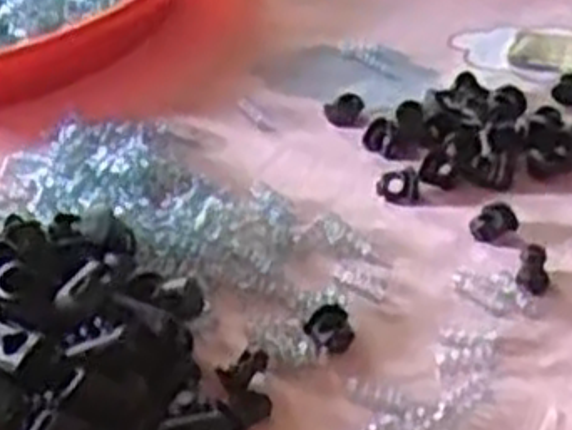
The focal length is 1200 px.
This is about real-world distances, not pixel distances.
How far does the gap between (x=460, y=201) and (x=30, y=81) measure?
0.587 feet

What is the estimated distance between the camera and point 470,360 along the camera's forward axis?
0.341 meters

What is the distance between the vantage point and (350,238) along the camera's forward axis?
0.390 meters

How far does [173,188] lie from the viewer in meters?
0.411

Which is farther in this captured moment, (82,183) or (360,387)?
(82,183)

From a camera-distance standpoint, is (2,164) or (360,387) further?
(2,164)

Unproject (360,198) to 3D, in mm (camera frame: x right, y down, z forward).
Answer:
(25, -6, 414)

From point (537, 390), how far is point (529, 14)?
0.239 m

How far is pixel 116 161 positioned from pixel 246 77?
0.091 m

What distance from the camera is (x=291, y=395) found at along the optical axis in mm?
335

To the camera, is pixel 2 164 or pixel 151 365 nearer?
pixel 151 365

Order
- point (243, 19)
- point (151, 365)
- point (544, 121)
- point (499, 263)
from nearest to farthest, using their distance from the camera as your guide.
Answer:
1. point (151, 365)
2. point (499, 263)
3. point (544, 121)
4. point (243, 19)

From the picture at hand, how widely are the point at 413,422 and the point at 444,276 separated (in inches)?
2.61

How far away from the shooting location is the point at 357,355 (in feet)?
1.137

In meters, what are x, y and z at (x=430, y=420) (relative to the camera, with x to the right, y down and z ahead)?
(0.038, 0.055, 0.323)

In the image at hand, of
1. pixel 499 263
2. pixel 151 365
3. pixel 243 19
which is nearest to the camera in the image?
pixel 151 365

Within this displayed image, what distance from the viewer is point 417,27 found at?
0.515 metres

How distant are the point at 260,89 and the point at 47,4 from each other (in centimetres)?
9.8

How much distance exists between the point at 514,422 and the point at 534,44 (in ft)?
0.665

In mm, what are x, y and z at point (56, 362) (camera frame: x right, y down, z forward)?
(-62, 40, 323)

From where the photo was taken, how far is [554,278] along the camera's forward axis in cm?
37.3

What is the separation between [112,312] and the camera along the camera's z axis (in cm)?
33.1

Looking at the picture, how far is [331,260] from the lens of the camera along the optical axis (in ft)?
1.267
